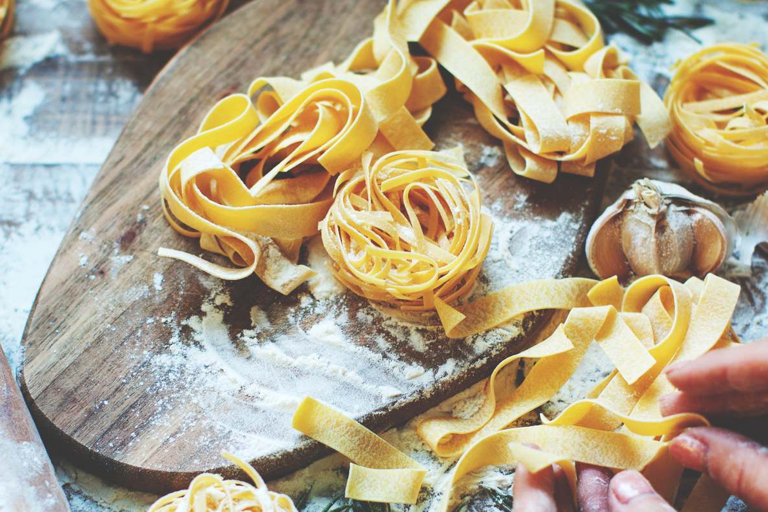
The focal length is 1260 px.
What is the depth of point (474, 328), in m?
0.44
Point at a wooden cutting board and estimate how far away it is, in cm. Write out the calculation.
Location: (249, 342)
Endpoints: (47, 436), (472, 115)
Size in the image = sqrt((472 - 47)**2 + (436 - 115)**2) = 533 px
Physical size ~ 19.0 cm
Depth = focal length * physical size / size in the image = 1260 * 19.0 / 533 = 44.9 cm
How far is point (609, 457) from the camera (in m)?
0.41
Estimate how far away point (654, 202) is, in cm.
44.5
